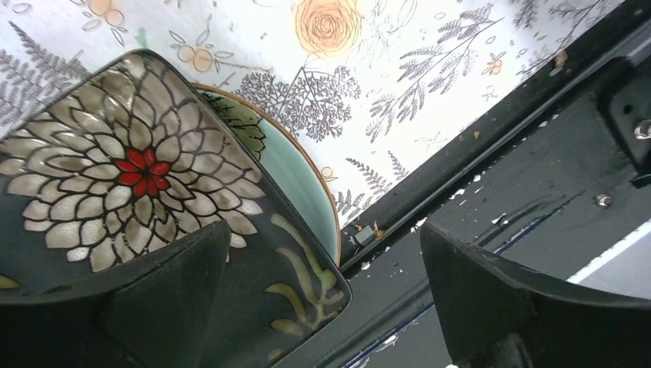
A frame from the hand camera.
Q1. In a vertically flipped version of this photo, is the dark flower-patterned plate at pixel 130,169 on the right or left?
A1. left

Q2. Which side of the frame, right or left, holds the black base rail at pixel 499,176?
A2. right

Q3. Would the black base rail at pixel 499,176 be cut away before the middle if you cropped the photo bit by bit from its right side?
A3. yes

